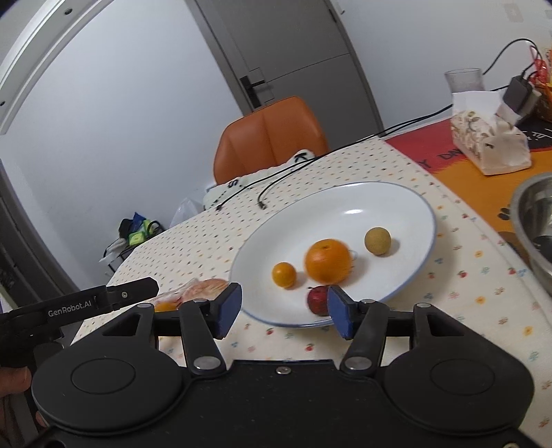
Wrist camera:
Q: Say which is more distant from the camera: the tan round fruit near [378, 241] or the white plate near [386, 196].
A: Looks like the white plate.
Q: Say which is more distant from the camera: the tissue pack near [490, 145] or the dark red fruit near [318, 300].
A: Looks like the tissue pack.
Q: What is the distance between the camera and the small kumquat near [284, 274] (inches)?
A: Looks like 9.7 inches.
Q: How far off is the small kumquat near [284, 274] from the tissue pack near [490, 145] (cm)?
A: About 30.0 centimetres, straight-line.
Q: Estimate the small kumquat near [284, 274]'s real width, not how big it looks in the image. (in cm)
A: Approximately 2.5 centimetres.
